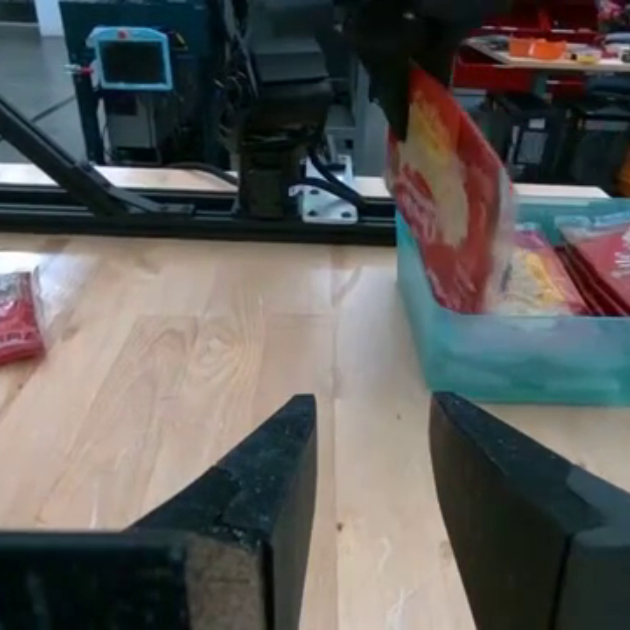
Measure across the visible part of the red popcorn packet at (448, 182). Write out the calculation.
Actual size: about 12.6 cm
Endpoints: (410, 91), (493, 286)
Apparent size = sqrt((493 - 410)^2 + (286 - 91)^2) = 212 px
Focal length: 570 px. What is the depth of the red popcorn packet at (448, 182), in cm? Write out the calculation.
Depth = focal length * actual size / apparent size = 570 * 12.6 / 212 = 33.9 cm
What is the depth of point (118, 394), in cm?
33.5
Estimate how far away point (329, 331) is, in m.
0.40
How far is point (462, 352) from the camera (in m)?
0.31
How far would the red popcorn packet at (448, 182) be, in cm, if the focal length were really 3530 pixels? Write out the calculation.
Depth = focal length * actual size / apparent size = 3530 * 12.6 / 212 = 209.8 cm
